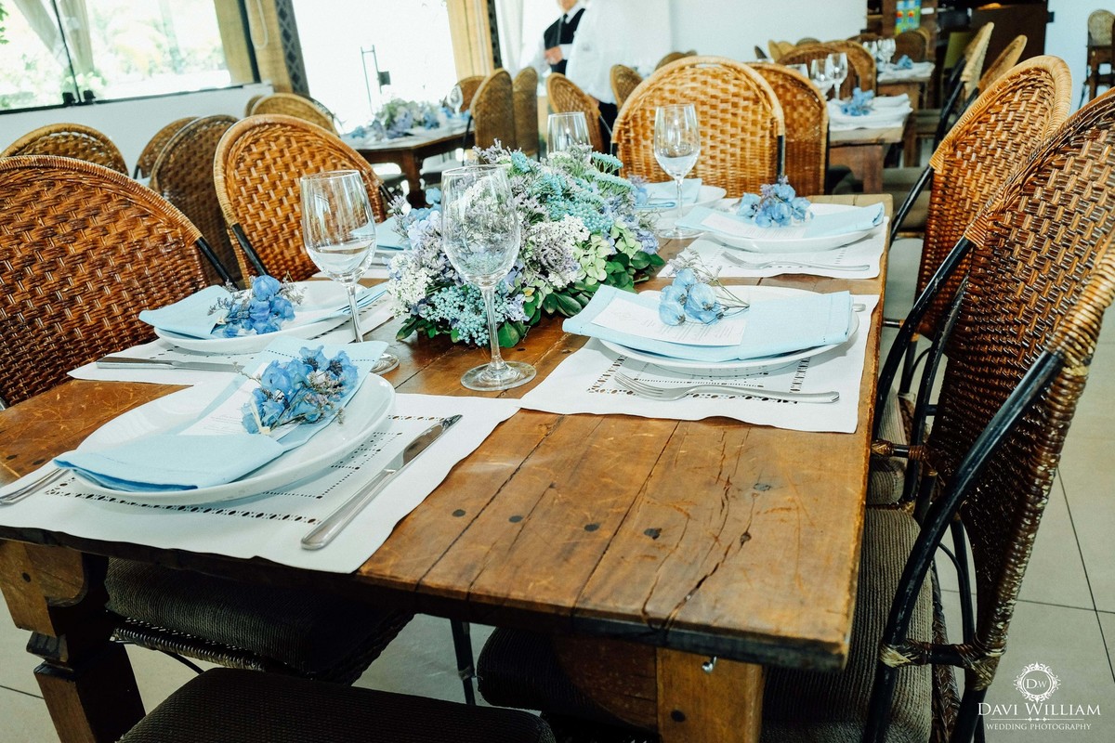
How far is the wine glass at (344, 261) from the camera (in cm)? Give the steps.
Endpoints: (338, 170), (372, 371)
True span ≈ 23.0 cm
Span in the image = √((372 − 338)² + (371 − 170)²) = 204 px
Focal length ≈ 840 px
Distance = focal length × true span ÷ span in the image = 840 × 23.0 ÷ 204 = 94.7 cm
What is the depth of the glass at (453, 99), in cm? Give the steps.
Endpoints: (459, 84), (453, 115)
True span ≈ 17.2 cm
Span in the image = √((459 − 453)² + (115 − 84)²) = 32 px
Distance = focal length × true span ÷ span in the image = 840 × 17.2 ÷ 32 = 451.5 cm
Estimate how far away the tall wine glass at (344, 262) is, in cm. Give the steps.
Endpoints: (341, 170), (377, 374)
True span ≈ 23.3 cm
Span in the image = √((377 − 341)² + (374 − 170)²) = 207 px
Distance = focal length × true span ÷ span in the image = 840 × 23.3 ÷ 207 = 94.6 cm
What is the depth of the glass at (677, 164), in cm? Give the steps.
Endpoints: (677, 103), (676, 238)
True span ≈ 23.5 cm
Span in the image = √((677 − 676)² + (238 − 103)²) = 135 px
Distance = focal length × true span ÷ span in the image = 840 × 23.5 ÷ 135 = 146.2 cm
